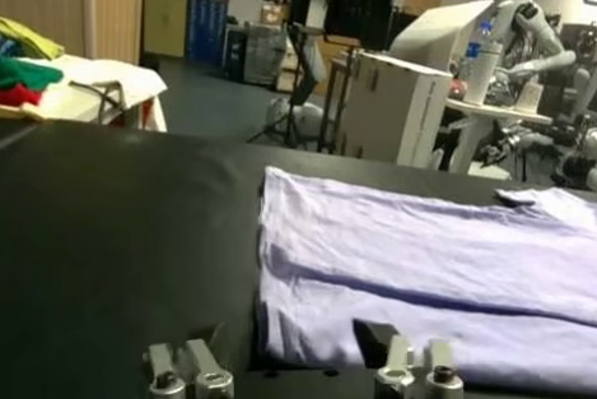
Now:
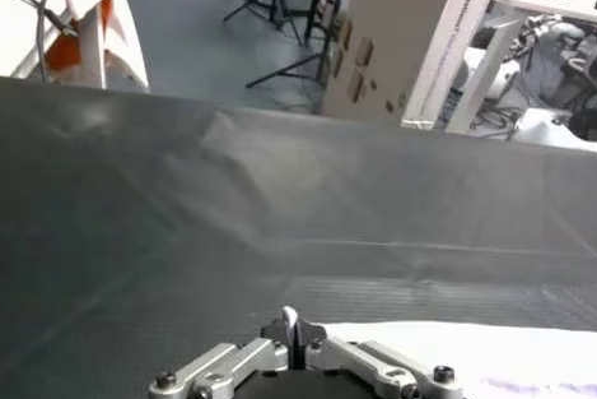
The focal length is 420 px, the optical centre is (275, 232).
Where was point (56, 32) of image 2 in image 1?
[115, 112]
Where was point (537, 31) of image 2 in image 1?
[511, 140]
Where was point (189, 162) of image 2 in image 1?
[187, 160]
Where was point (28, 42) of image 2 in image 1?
[94, 113]
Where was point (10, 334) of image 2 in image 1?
[77, 206]
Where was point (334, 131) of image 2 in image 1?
[287, 154]
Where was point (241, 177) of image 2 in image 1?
[219, 167]
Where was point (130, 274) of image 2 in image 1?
[144, 194]
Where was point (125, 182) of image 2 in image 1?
[147, 164]
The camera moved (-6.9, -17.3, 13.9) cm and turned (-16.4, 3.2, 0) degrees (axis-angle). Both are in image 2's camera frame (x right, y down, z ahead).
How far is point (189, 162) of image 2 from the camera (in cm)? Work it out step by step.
Same point in image 1: (187, 160)
Lens distortion: small
Without the rotation = (187, 160) rotated by (16.4, -3.2, 0) degrees = (152, 24)
Disparity in y = 24 - 162 = -138 px
Pixels from centre = 24 - 232 = -208 px
Depth = (focal length × move down - pixels from centre × move ahead) / disparity = (420 × (-17.3) - (-208) × 13.9) / (-138) = (-7266 - (-2891.2)) / (-138) = -4374.8 / (-138) = 31.7 cm
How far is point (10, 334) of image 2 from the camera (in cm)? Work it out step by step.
Same point in image 1: (77, 206)
Lens distortion: small
Without the rotation = (77, 206) rotated by (16.4, -3.2, 0) degrees = (34, 77)
Disparity in y = 77 - 334 = -257 px
Pixels from centre = 77 - 232 = -155 px
Depth = (focal length × move down - pixels from centre × move ahead) / disparity = (420 × (-17.3) - (-155) × 13.9) / (-257) = (-7266 - (-2154.5)) / (-257) = -5111.5 / (-257) = 19.9 cm
